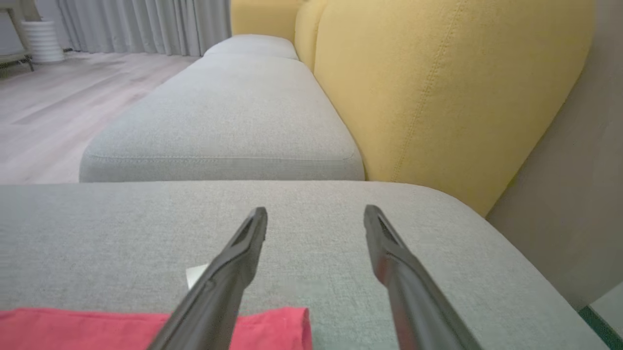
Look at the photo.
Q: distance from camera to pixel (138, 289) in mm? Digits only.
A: 173
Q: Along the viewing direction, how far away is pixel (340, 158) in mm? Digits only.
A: 487
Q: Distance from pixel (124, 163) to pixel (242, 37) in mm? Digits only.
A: 1987
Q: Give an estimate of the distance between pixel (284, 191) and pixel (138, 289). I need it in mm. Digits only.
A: 185
